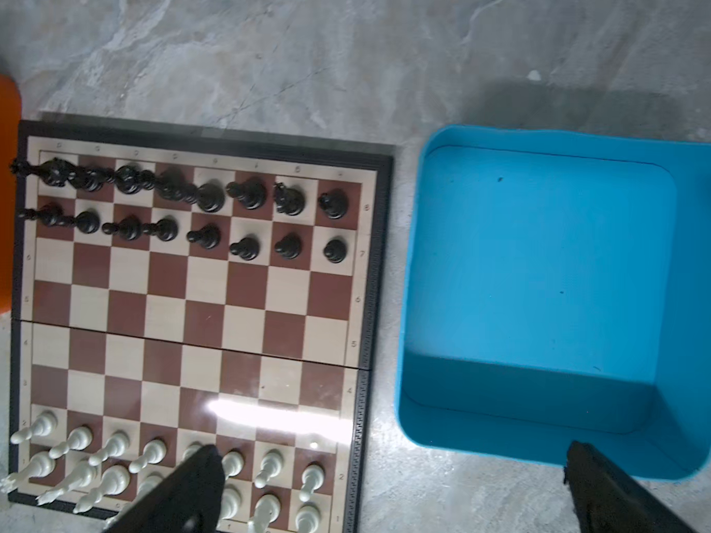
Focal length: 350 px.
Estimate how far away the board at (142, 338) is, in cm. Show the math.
True span ≈ 28.4 cm
Edges: (13, 326), (371, 361)
Apparent span = √((371 - 13)² + (361 - 326)²) = 360 px
Distance from the camera = focal length · true span / apparent span = 350 · 28.4 / 360 = 27.6 cm
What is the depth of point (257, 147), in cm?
25.4
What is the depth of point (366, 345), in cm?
25.2
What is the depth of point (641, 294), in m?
0.25
